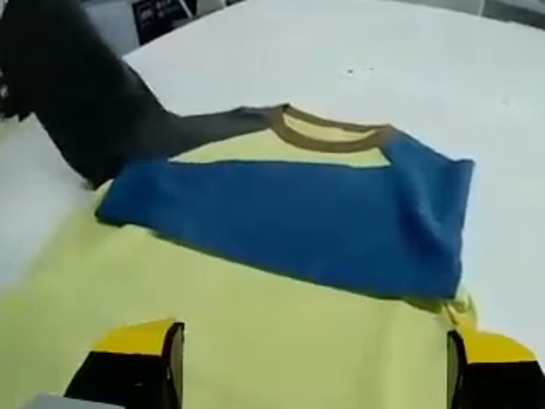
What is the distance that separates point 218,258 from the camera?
0.843 ft

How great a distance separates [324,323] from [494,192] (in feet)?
0.662

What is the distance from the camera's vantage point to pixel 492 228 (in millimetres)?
247

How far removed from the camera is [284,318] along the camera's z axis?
0.713 feet

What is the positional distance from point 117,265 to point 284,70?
37.8cm

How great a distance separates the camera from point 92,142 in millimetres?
320

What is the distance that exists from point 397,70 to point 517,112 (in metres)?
0.192

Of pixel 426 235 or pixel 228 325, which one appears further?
pixel 426 235

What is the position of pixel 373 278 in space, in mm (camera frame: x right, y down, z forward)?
(67, 51, 227)

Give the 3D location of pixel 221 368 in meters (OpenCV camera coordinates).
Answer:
(-0.032, 0.099, 0.195)

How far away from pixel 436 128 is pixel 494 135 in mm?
74

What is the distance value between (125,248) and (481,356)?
0.259m

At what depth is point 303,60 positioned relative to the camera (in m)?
0.527

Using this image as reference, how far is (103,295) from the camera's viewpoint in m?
0.237

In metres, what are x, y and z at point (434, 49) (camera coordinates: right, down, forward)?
(0.297, -0.285, 0.552)

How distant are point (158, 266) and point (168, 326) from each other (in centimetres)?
15.9

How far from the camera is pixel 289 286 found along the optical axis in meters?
0.235

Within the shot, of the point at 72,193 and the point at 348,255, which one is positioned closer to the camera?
the point at 348,255

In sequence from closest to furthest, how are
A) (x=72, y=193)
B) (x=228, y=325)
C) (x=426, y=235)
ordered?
1. (x=228, y=325)
2. (x=426, y=235)
3. (x=72, y=193)

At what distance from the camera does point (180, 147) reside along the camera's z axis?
361 millimetres

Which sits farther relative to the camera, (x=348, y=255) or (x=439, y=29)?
(x=439, y=29)

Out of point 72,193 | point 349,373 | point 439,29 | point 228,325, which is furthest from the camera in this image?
point 439,29

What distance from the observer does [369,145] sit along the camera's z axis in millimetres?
338
